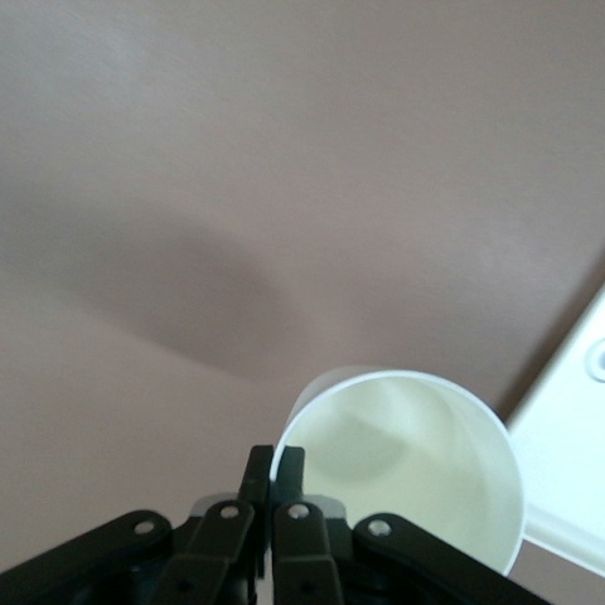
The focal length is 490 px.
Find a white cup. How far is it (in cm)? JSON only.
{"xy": [398, 441], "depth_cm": 21.0}
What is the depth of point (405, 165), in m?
0.28
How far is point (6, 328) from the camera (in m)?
0.29
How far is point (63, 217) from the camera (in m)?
0.28
